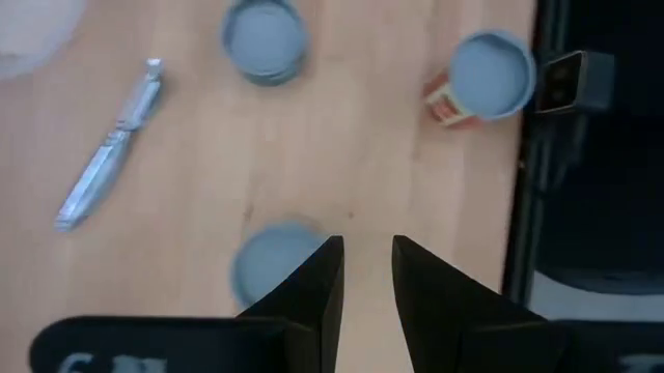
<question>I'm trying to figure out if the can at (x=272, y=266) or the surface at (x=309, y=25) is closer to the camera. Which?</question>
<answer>can at (x=272, y=266)</answer>
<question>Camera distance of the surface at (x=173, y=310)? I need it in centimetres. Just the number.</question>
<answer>28.7</answer>
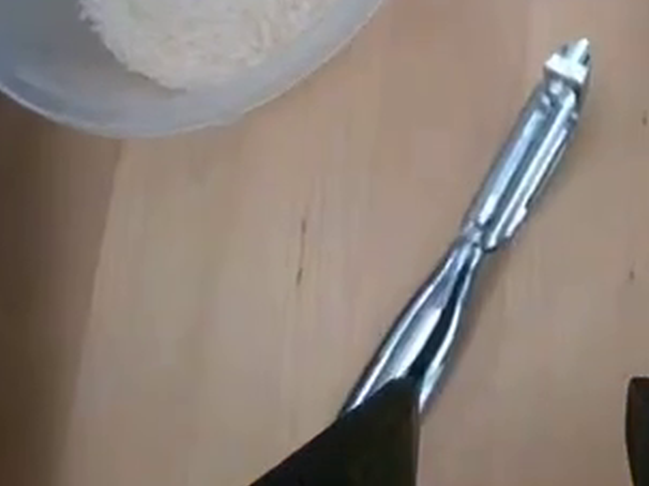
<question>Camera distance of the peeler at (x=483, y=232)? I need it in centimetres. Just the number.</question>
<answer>19.7</answer>
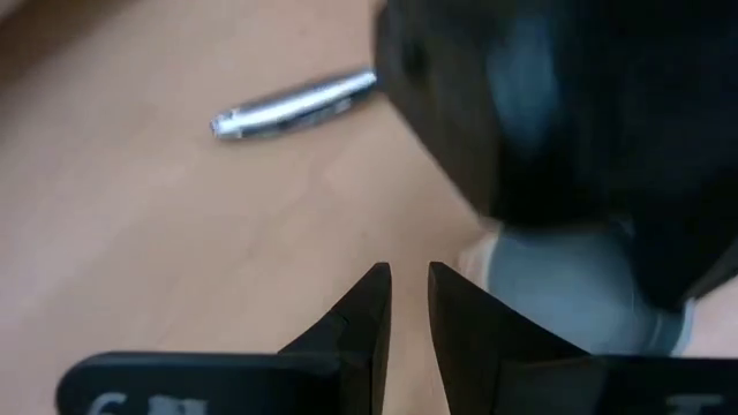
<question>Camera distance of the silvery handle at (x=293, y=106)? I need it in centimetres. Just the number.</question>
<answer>18.7</answer>
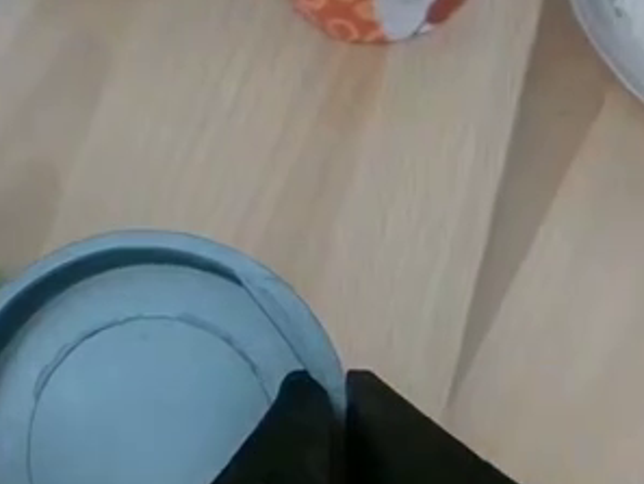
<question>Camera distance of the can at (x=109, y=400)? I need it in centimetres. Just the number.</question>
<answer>11.2</answer>
